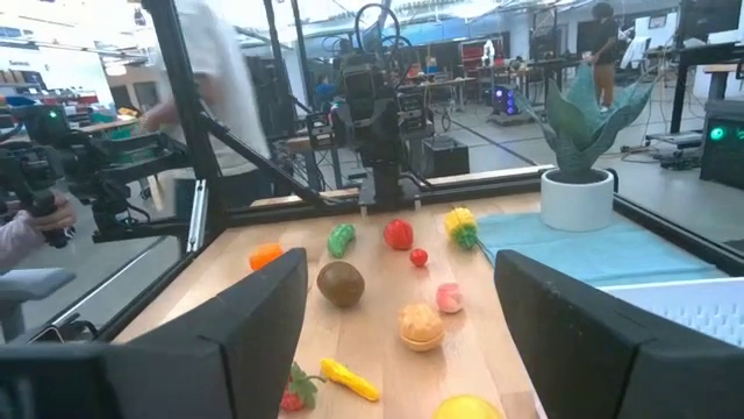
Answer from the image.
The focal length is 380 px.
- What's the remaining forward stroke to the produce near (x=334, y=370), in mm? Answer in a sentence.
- It's 173 millimetres.
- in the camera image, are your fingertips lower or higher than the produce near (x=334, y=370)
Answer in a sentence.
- The fingertips are higher in the camera image.
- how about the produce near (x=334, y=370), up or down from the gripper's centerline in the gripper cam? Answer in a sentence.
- Move the hand down.
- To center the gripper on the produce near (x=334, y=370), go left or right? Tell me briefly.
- Left, as far as I can tell.
